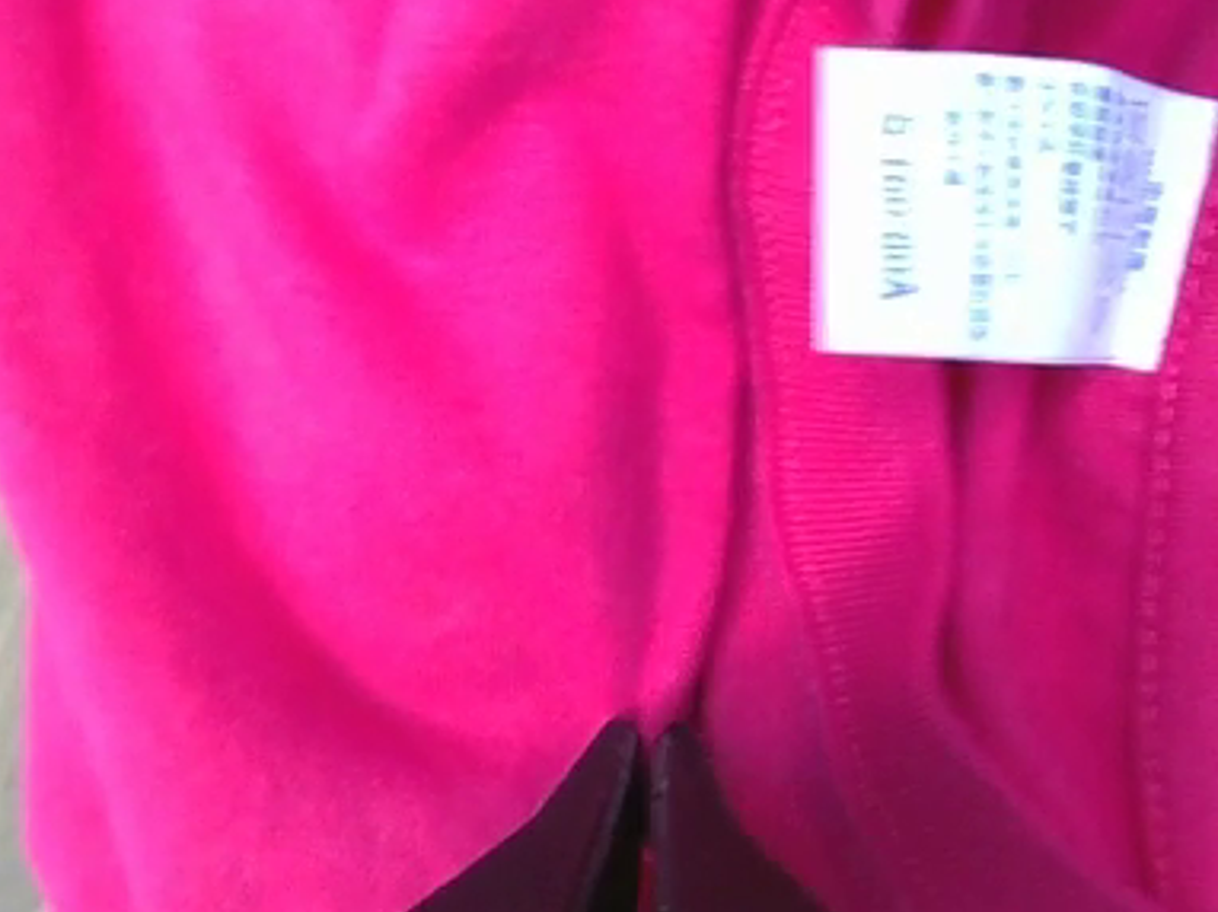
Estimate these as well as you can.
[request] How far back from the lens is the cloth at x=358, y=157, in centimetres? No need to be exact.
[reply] 14 centimetres.
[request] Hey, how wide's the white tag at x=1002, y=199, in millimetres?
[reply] 36 millimetres.
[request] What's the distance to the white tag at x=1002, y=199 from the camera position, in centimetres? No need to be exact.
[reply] 11 centimetres.
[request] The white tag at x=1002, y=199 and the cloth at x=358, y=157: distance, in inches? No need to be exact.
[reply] 3 inches.
